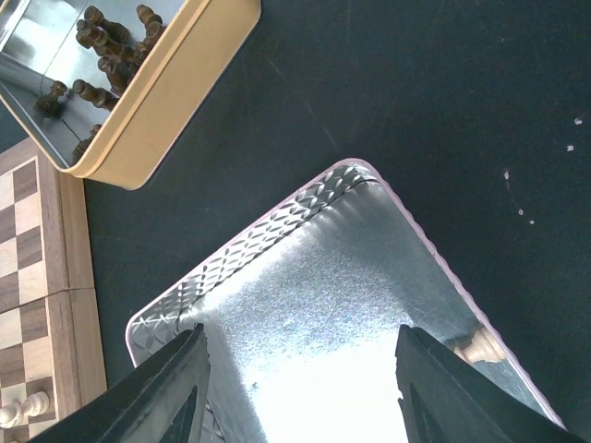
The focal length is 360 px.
The depth of pixel <334, 53> is 23 cm.
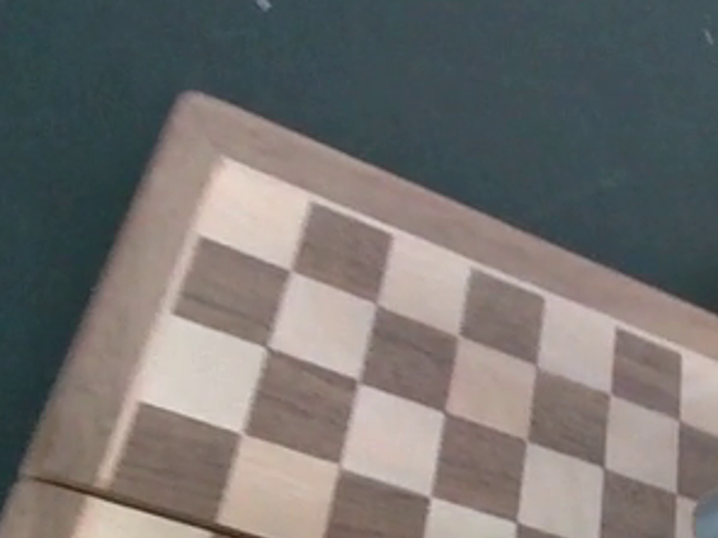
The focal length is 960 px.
The depth of pixel <440, 44> is 43 cm.
